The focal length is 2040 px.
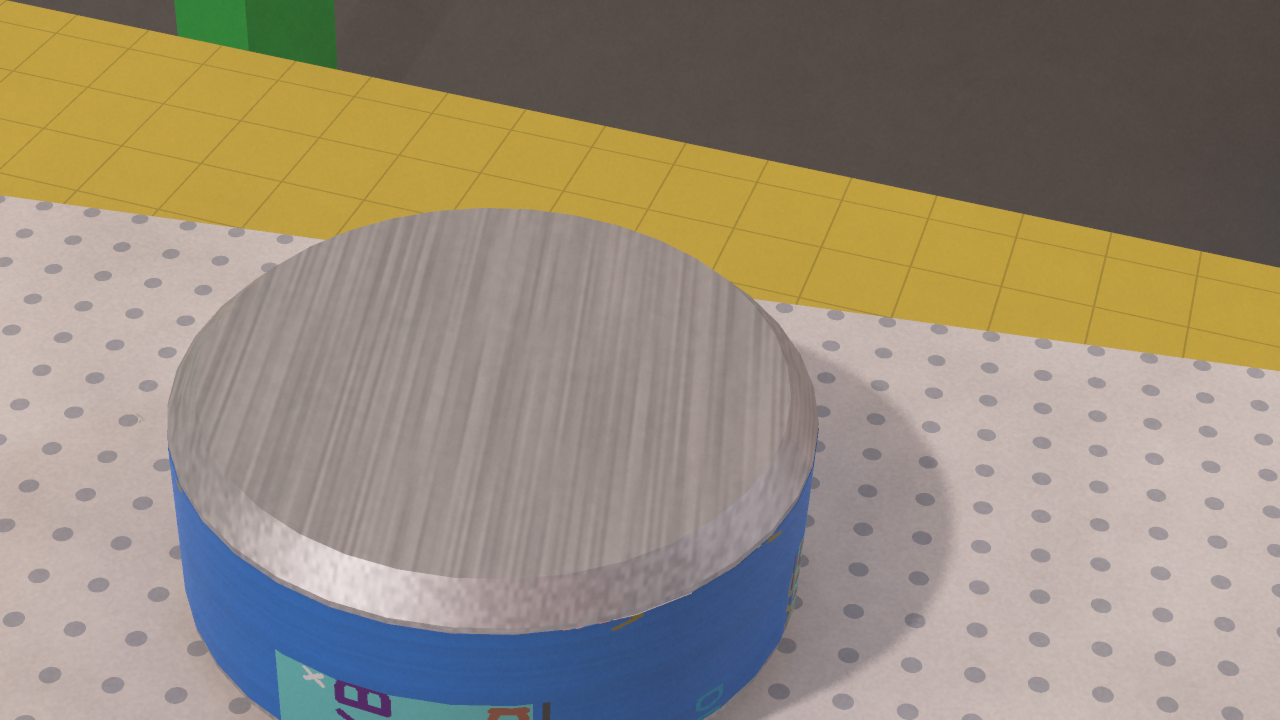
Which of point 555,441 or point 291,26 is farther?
point 291,26

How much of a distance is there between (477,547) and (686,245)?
12.6 cm

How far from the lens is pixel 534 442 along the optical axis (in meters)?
0.256

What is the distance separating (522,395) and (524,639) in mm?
38

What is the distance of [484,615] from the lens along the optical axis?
0.236 meters

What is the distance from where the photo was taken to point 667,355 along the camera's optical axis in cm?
27.1

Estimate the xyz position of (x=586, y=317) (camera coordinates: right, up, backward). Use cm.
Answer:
(-0.7, 0.6, -27.7)

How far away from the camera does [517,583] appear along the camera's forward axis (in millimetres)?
236

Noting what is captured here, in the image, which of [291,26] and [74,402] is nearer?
[74,402]

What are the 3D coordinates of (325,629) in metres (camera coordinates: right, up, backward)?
(-0.037, -0.032, -0.241)

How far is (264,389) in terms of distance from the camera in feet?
0.857

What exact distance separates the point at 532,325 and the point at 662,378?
0.066 feet

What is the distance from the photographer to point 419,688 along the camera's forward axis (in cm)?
24.2

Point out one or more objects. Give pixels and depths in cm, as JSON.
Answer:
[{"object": "can", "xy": [491, 476], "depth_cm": 25.0}]

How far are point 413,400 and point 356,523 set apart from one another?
0.024 metres

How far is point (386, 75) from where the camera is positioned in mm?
1700

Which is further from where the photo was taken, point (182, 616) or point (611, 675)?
point (182, 616)

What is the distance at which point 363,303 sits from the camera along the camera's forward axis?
277 millimetres
